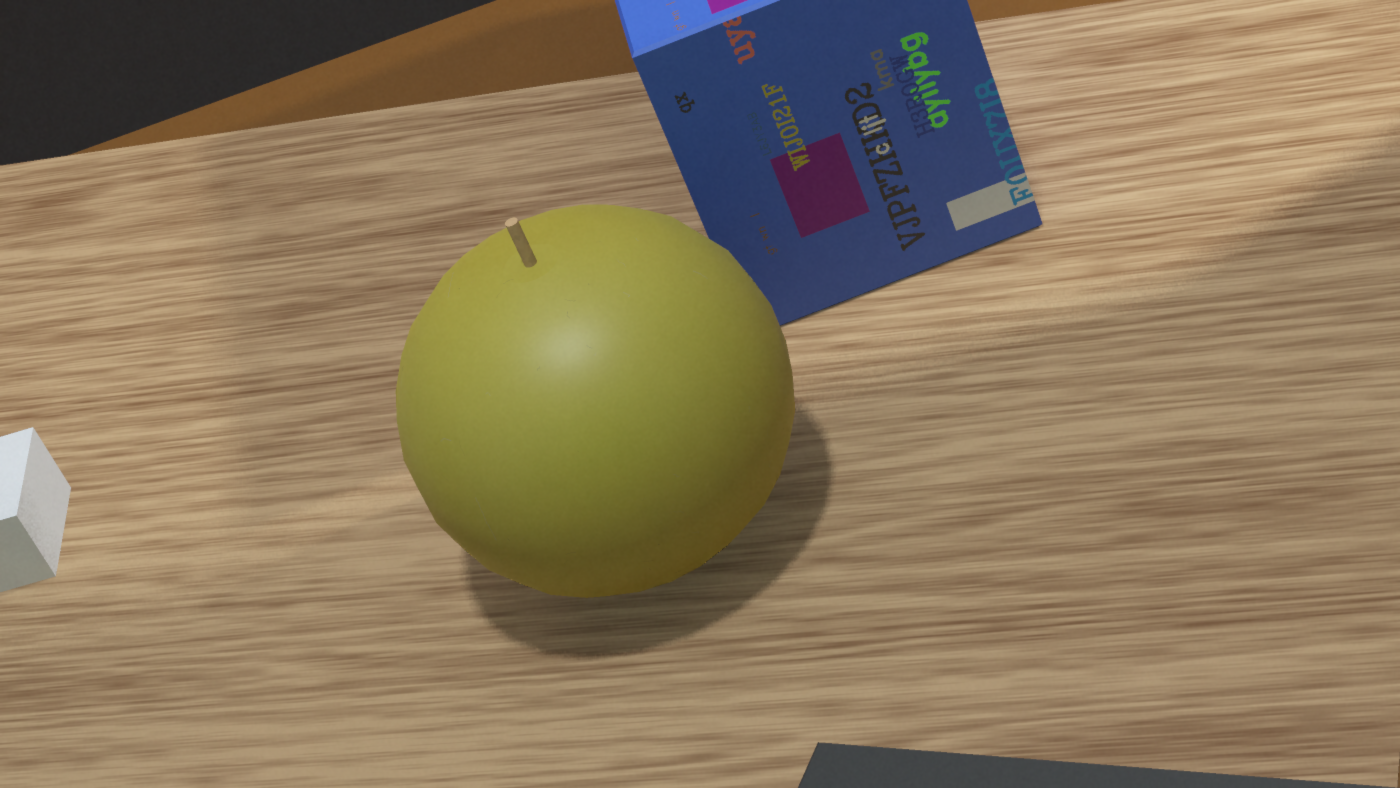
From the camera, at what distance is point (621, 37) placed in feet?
2.56

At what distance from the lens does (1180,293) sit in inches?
25.18

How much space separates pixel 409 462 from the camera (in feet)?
2.00

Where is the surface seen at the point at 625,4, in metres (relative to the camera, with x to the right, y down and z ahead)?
(-0.015, -0.079, 0.642)

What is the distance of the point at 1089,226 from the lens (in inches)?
26.19

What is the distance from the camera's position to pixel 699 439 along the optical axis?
58.6cm

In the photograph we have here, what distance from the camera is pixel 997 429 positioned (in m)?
0.63

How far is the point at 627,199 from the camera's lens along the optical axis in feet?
2.39

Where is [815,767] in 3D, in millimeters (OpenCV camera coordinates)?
(18, 58, 492)

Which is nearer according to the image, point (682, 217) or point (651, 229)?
point (651, 229)

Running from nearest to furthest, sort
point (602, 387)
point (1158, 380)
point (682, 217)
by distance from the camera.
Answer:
point (602, 387) → point (1158, 380) → point (682, 217)

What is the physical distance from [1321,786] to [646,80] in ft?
0.77

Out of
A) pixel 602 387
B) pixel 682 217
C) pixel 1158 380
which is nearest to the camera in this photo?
pixel 602 387

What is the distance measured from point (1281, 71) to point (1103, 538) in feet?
0.46

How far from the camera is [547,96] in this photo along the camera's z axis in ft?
2.53

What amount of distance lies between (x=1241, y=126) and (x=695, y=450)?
16.0cm

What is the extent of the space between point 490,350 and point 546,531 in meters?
0.04

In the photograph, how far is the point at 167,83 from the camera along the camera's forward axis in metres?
2.19

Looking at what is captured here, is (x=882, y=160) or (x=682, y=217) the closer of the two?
(x=882, y=160)

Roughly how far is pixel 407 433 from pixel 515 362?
0.03 m

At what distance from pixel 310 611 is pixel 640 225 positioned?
0.380 feet

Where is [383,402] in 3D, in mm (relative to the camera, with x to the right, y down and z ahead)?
(-70, 2, 701)
